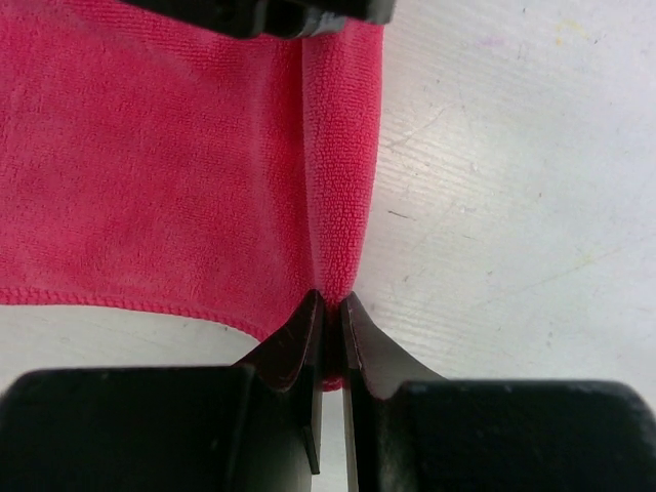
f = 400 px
Operator: depth of point (x=148, y=271)
(in mm) Use a full sentence.
Robot: In this image, the depth of point (x=148, y=271) is roughly 171 millimetres.
Operator: depth of point (x=178, y=90)
(in mm) Use a full sentence.
Robot: In this image, the depth of point (x=178, y=90) is roughly 161 millimetres.
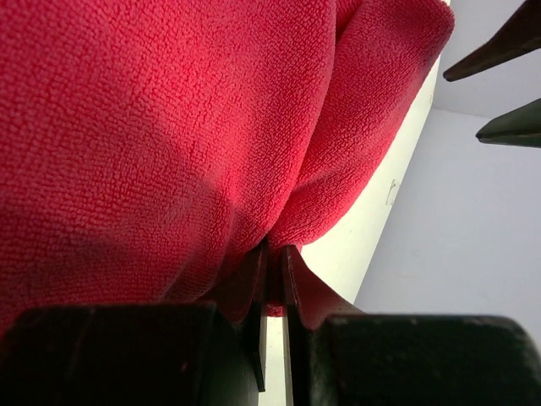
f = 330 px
Operator: depth of point (x=450, y=263)
(in mm) Use a full sentence.
Robot: In this image, the depth of point (x=450, y=263) is roughly 612 millimetres.
Operator: depth of point (x=355, y=87)
(in mm) Use a full sentence.
Robot: In this image, the depth of point (x=355, y=87) is roughly 137 millimetres.
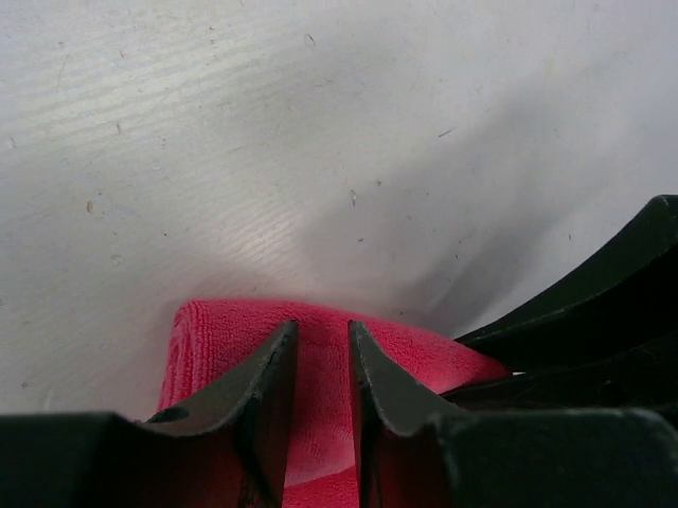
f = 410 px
Operator: depth of point (x=120, y=343)
(in mm) Use a full sentence.
Robot: In this image, the depth of point (x=120, y=343) is roughly 143 millimetres.
Operator: depth of point (x=431, y=57)
(in mm) Use a full sentence.
Robot: In this image, the depth of point (x=431, y=57) is roughly 195 millimetres.
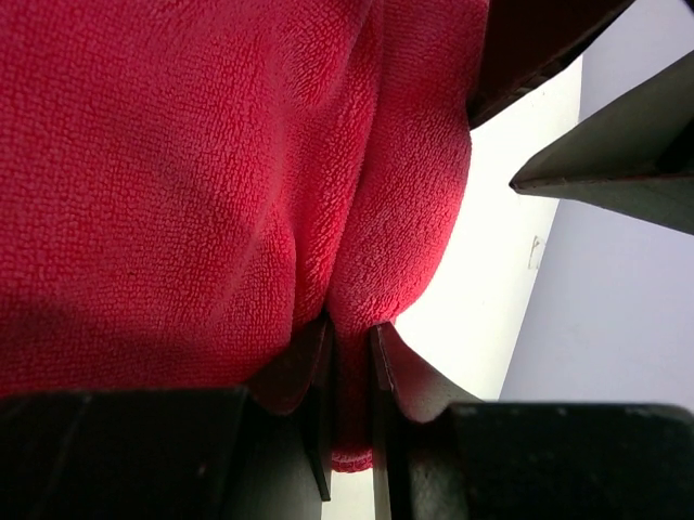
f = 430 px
Operator: depth of point (x=436, y=196)
(in mm) Use a full sentence.
Robot: In this image, the depth of point (x=436, y=196) is roughly 126 millimetres.
Operator: depth of point (x=180, y=199)
(in mm) Use a full sentence.
Robot: In this image, the depth of point (x=180, y=199) is roughly 89 millimetres.
